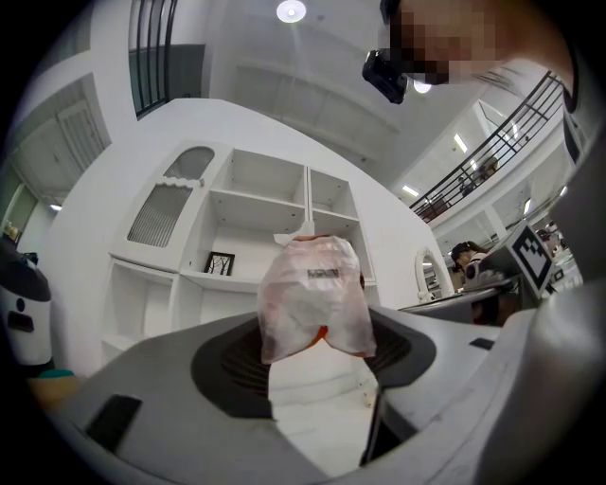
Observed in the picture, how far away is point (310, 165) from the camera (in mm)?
1193

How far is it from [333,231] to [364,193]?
2.689 ft

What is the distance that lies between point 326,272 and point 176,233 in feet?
1.588

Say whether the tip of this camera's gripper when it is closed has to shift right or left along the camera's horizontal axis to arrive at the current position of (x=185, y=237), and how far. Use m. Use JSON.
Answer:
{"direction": "left", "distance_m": 0.372}

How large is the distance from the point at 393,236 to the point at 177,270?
1446mm

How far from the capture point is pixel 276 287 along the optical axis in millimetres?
66

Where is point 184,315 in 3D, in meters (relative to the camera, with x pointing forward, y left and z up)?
(0.322, 0.378, -0.230)

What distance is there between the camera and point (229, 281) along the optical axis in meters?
0.369

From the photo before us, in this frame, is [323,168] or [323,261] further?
[323,168]

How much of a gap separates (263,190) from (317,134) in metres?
3.935

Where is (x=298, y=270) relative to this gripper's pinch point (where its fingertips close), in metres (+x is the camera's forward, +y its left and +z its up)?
(-0.043, 0.013, 0.039)

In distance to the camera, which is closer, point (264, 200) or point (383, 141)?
point (264, 200)

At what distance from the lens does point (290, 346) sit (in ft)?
0.197

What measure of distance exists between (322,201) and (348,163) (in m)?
0.956

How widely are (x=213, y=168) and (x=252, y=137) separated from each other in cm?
90.2

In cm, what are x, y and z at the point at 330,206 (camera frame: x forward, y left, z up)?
(98.9, -15.7, 24.3)

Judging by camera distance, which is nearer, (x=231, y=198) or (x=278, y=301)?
(x=278, y=301)

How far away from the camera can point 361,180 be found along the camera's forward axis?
4.752ft

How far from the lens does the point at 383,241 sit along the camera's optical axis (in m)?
1.094

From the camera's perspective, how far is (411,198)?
512.5 centimetres

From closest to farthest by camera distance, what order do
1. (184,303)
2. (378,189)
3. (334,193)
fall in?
(184,303) → (334,193) → (378,189)

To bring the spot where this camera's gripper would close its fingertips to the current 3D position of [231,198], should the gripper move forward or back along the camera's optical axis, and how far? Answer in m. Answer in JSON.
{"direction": "forward", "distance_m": 0.392}

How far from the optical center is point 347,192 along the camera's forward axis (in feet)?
2.699

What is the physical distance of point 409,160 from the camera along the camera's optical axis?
3433mm

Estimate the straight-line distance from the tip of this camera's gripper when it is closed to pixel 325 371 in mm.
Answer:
639

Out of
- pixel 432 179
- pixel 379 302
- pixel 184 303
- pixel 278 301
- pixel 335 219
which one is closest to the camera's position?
pixel 278 301

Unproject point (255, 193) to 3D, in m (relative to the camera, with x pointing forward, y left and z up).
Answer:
(0.795, 0.317, 0.276)
